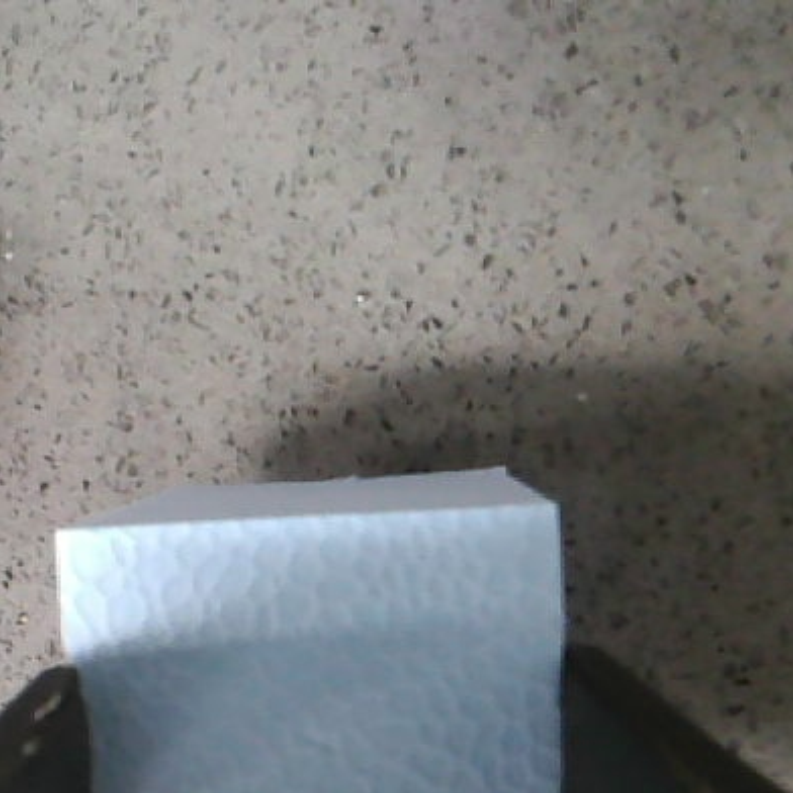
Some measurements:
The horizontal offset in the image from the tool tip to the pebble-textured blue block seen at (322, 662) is 0.002 metres to the left.
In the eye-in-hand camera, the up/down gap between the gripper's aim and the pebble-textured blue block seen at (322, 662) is 0.013 metres up.
